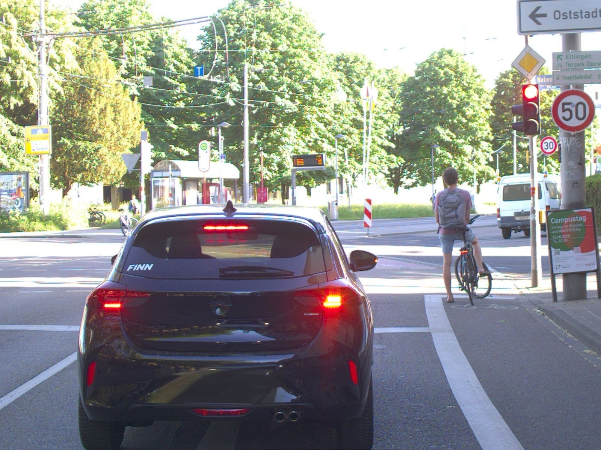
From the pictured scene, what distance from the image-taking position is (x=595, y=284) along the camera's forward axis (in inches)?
840

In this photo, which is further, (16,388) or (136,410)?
(16,388)

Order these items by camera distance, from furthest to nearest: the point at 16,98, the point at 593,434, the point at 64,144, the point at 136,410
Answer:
the point at 16,98, the point at 64,144, the point at 593,434, the point at 136,410

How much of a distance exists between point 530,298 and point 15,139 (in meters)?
45.2

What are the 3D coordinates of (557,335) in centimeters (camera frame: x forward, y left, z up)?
(1385, -277, -119)

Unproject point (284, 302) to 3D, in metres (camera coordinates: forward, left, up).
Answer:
(6.95, 0.09, -0.42)

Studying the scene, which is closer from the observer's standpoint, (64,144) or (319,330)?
(319,330)

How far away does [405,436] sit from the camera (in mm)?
8179

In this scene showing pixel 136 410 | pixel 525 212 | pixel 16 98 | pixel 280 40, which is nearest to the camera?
pixel 136 410

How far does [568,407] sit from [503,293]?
1068 centimetres

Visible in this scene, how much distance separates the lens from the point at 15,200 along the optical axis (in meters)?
56.4

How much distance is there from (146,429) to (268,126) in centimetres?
6873

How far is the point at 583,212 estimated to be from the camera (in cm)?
3862

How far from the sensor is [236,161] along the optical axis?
63.2 m

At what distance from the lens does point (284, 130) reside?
75.9m

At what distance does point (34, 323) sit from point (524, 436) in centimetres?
820

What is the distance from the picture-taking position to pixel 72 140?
2450 inches

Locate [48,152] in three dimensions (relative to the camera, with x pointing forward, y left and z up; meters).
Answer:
(55.80, 10.90, 3.13)

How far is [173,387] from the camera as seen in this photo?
272 inches

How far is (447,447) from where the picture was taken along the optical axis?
7.84 metres

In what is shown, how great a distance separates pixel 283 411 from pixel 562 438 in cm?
213

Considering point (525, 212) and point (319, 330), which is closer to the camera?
point (319, 330)

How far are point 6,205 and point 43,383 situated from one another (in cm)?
5321
